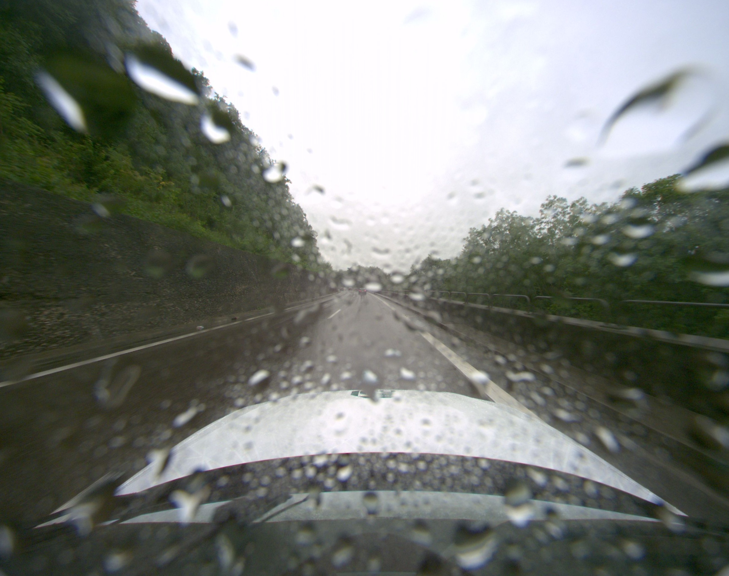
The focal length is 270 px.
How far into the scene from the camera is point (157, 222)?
12.3m

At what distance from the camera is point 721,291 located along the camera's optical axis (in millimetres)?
10363

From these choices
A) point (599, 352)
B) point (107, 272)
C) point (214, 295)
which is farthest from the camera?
point (214, 295)

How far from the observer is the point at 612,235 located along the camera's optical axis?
1588 centimetres

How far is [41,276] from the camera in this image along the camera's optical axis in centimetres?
670

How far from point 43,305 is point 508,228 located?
103ft

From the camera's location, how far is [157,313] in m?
9.90

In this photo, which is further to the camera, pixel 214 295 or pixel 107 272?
pixel 214 295

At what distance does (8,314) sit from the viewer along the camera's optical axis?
5.95 meters

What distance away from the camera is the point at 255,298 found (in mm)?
18732

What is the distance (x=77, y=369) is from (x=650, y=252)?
2108 cm

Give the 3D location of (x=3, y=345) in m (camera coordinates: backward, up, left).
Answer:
(-5.65, -1.22, 7.59)

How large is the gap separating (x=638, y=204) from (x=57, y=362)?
939 inches

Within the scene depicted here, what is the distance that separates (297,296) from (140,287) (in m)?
20.2

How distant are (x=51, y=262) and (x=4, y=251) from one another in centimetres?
87

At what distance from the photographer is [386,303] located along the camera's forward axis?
1053 inches

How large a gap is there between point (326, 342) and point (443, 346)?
3192mm

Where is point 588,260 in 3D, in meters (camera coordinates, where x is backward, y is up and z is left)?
(-19.09, 1.80, -15.31)

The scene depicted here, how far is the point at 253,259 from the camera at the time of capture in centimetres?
2029

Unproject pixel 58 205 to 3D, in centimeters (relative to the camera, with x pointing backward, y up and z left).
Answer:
(-760, 222, 866)

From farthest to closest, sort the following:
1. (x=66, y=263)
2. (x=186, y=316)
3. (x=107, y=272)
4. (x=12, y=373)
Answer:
(x=186, y=316) > (x=107, y=272) > (x=66, y=263) > (x=12, y=373)

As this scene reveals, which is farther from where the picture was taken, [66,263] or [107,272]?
[107,272]

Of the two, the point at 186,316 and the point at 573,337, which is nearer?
the point at 573,337
